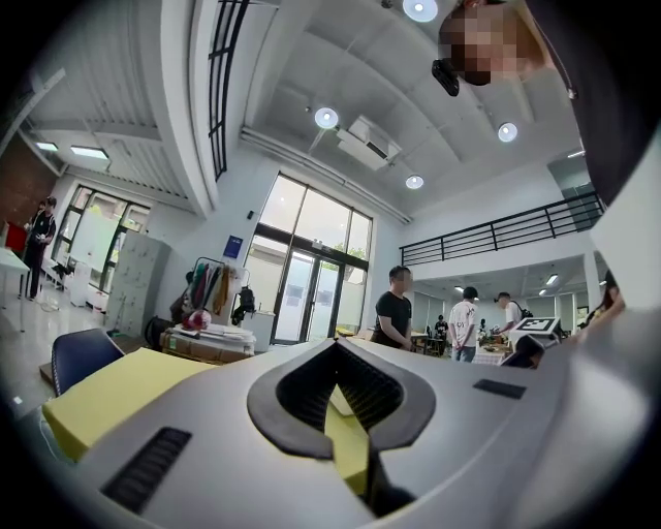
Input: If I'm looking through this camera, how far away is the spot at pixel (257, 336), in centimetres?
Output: Approximately 264.0 centimetres.
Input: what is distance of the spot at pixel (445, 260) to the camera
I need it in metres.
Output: Close to 3.816 metres.
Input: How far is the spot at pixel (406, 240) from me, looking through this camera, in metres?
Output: 5.279 metres, roughly.
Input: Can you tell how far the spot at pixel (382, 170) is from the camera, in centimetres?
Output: The spot at pixel (382, 170) sits about 472.4 centimetres away.
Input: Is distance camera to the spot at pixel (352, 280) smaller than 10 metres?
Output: Yes
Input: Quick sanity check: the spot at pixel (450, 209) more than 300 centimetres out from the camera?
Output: Yes
